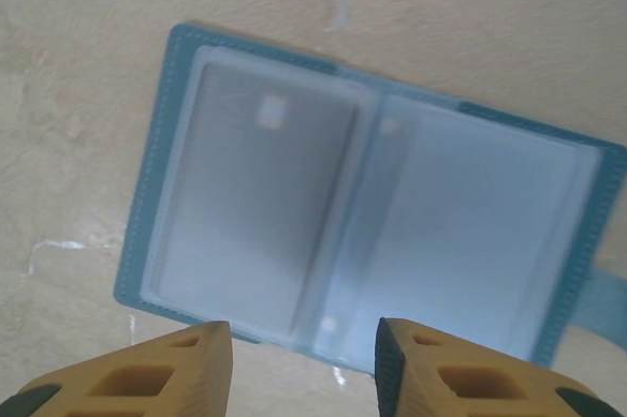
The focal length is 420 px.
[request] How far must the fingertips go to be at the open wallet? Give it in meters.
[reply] 0.061 meters
